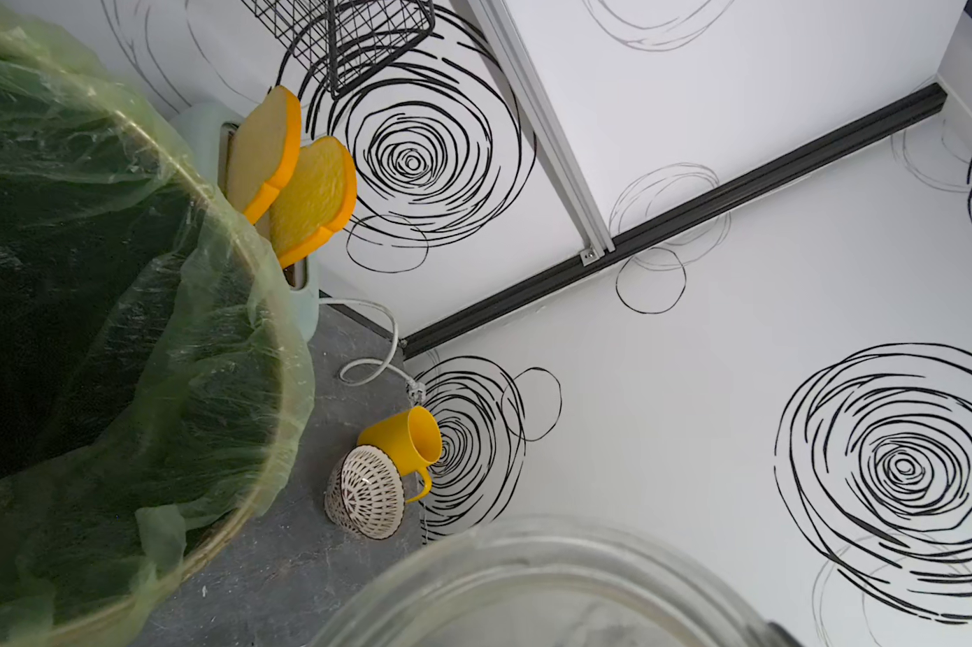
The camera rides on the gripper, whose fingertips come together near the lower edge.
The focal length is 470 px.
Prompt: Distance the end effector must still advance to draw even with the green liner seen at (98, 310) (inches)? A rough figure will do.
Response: 7 inches

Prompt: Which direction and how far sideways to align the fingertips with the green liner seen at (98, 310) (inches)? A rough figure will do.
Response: left 10 inches

